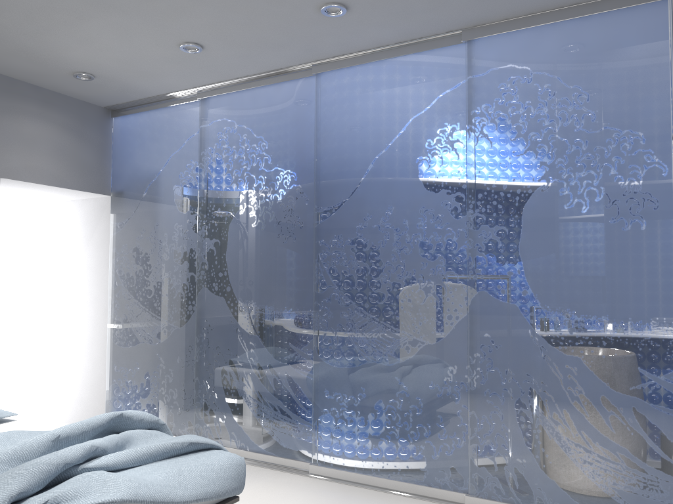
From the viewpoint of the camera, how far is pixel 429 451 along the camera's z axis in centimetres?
342

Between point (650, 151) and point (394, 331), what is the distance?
169 centimetres

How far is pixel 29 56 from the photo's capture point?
3.86 metres

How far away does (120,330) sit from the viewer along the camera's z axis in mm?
4855

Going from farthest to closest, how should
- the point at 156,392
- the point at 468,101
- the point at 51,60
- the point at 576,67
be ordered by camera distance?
the point at 156,392 > the point at 51,60 > the point at 468,101 > the point at 576,67

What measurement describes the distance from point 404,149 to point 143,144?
2381mm

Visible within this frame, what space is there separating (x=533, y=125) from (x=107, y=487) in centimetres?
269

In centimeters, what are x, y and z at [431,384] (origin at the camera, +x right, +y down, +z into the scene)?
(56, 78, 343)

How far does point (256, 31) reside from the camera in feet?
11.4

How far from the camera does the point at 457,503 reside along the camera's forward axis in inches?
130

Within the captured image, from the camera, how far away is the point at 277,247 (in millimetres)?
4065

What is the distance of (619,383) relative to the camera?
9.56 ft

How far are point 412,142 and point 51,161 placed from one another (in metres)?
2.85

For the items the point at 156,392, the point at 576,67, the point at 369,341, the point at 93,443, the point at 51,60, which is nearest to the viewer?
the point at 93,443

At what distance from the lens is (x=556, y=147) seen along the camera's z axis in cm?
312

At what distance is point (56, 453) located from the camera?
89.5 inches

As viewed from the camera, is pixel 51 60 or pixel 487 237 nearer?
pixel 487 237

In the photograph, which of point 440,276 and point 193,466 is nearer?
point 193,466

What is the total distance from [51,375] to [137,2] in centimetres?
364

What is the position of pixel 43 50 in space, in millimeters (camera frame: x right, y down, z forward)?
(-1892, -1301, 3765)

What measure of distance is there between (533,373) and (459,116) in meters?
1.52

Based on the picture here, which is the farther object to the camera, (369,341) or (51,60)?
(51,60)

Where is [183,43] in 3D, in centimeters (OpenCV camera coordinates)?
(-96, -130, 363)
